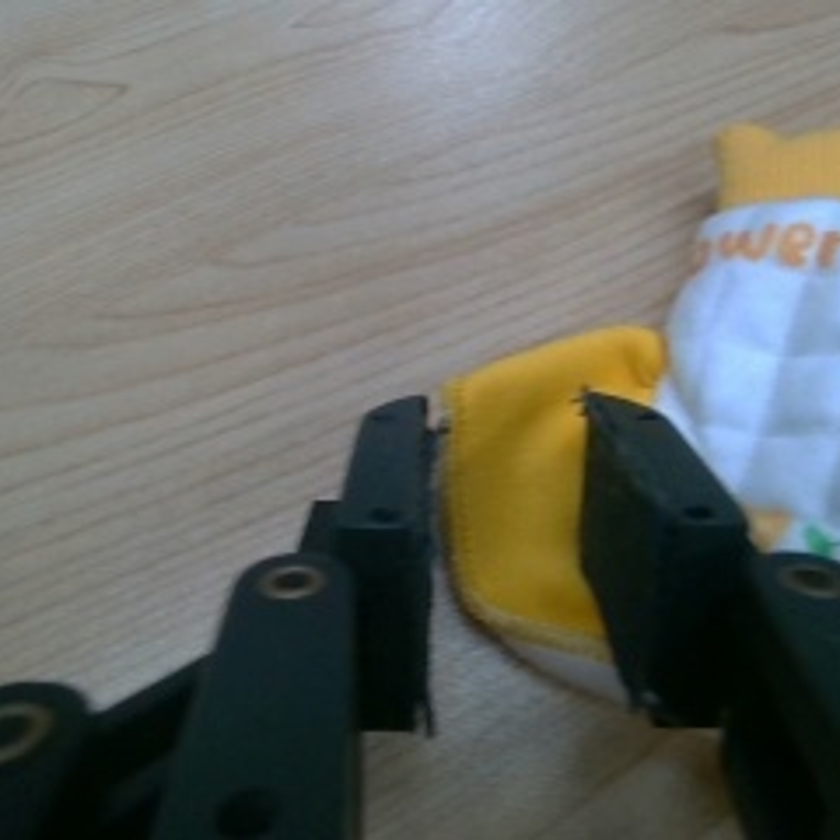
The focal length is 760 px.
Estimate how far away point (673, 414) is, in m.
0.094
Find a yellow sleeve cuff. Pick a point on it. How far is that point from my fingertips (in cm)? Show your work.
Where the fingertips would meet: pixel (495, 470), depth: about 11.4 cm
Yellow sleeve cuff: pixel (526, 498), depth: about 9.5 cm
Forward = object depth - fingertip depth = 9.5 - 11.4 = -1.9 cm
Right of the fingertips: about 0.2 cm
Down from the fingertips: about 0.2 cm
Straight-line distance = sqrt(forward^2 + right^2 + down^2) = sqrt((-1.9)^2 + 0.2^2 + 0.2^2) = 1.9 cm
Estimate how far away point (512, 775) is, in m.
0.098
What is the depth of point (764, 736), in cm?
6.6
